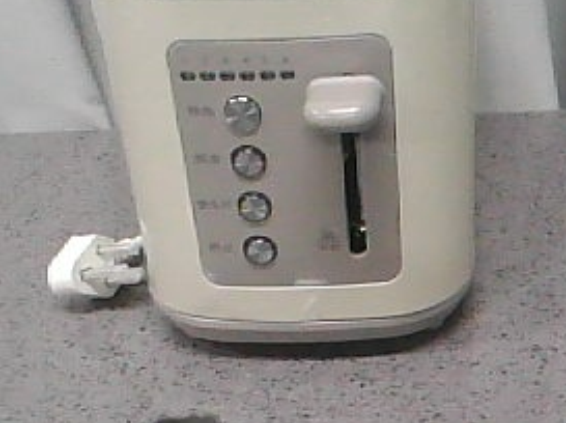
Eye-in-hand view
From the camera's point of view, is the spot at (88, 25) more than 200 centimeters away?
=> No
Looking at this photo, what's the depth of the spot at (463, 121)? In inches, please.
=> Roughly 15.8 inches from the viewpoint.
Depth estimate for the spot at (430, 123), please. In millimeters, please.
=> Roughly 389 millimeters.
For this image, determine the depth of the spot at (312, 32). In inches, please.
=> That's 14.5 inches.
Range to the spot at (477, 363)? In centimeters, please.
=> I'd say 44.1 centimeters.
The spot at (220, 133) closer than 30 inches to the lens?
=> Yes
